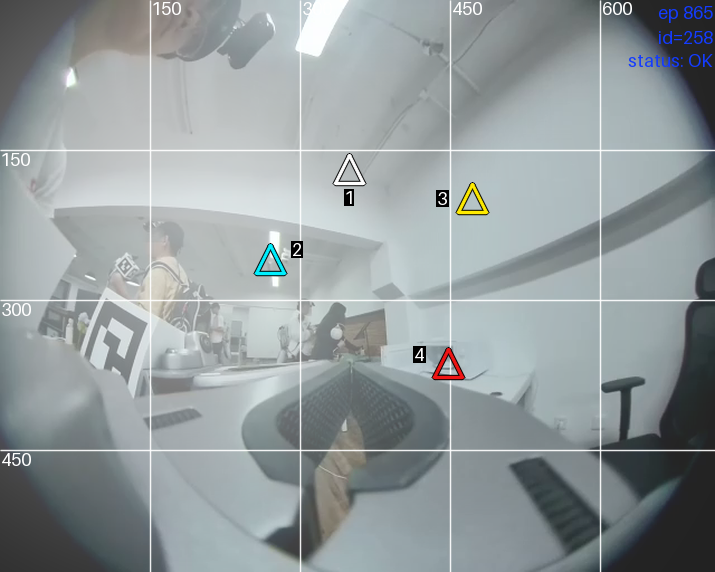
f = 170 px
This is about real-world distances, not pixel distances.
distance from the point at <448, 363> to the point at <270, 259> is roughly 420cm
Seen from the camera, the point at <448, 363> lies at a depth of 110cm.
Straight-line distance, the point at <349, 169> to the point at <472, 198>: 171cm.
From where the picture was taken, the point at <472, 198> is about 113cm away.
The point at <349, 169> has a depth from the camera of 212cm.
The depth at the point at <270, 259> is 395cm.
